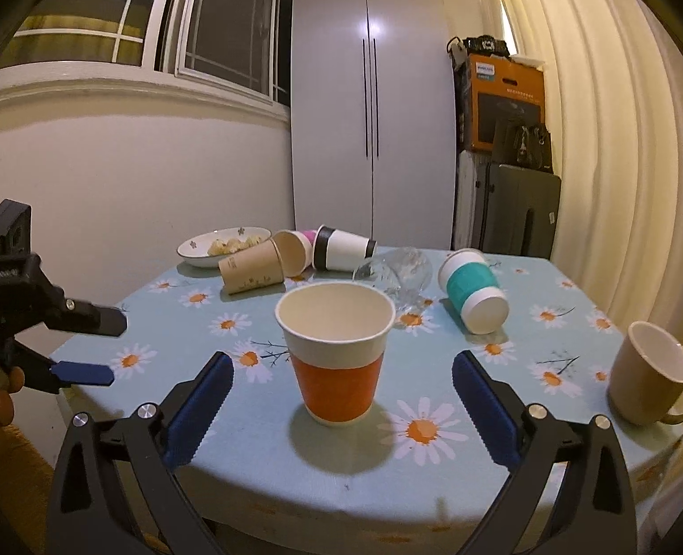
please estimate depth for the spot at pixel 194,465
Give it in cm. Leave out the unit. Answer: 14.0
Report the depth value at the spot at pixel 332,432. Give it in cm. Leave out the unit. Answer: 17.9
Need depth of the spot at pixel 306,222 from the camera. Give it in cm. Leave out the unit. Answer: 175.6
